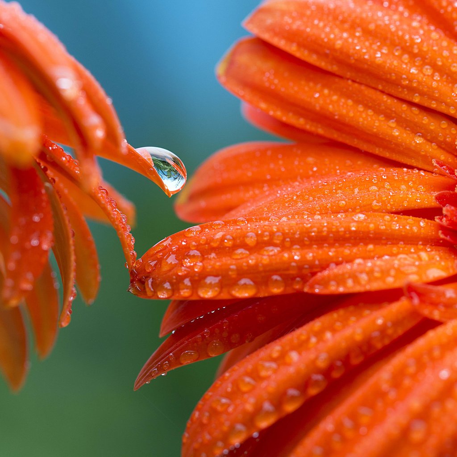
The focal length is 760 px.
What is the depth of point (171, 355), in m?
0.068
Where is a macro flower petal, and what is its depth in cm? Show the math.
Pixel: (284, 253)
Endpoints: (133, 269), (453, 249)
Apparent span = √((453 - 133)² + (269 - 249)²) = 321 px
Actual span ≈ 2.8 cm
Depth = focal length × actual span / apparent span = 760 × 2.8 / 321 = 6.6 cm
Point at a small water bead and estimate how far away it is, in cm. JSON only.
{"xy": [166, 167], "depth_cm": 7.6}
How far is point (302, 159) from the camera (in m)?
0.084
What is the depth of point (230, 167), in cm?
9.1
